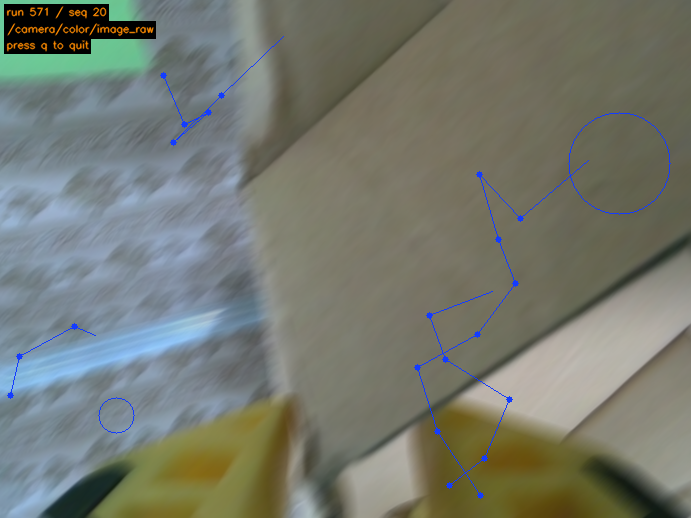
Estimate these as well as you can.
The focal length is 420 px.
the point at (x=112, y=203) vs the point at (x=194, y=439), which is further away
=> the point at (x=112, y=203)
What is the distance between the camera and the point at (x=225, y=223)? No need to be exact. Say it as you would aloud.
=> six hundred forty-one millimetres
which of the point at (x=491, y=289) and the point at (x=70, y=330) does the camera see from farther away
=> the point at (x=70, y=330)
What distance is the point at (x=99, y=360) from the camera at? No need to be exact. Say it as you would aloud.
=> seven hundred fifty-seven millimetres
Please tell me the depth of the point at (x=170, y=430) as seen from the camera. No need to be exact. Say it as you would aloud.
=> seven hundred fourteen millimetres
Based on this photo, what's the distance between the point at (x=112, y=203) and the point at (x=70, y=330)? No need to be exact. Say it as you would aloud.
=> three hundred twelve millimetres
